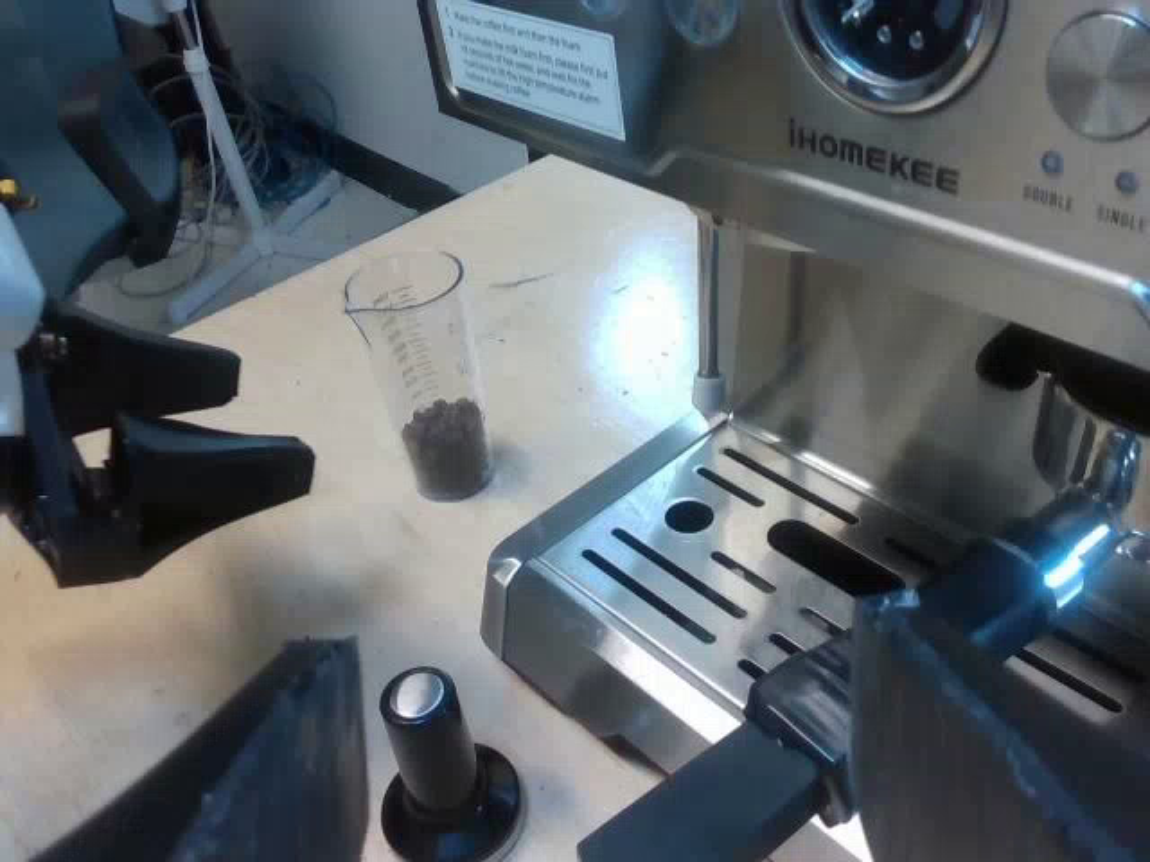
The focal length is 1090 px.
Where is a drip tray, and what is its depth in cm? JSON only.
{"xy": [712, 557], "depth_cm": 40.4}
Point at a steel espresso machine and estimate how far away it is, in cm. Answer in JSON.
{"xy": [964, 202], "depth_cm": 19.8}
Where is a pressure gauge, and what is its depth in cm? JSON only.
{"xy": [892, 54], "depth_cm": 19.6}
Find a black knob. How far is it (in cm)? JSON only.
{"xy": [453, 803], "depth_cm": 37.4}
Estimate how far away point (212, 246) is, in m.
2.33
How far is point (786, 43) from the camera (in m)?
0.21
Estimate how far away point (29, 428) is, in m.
0.35
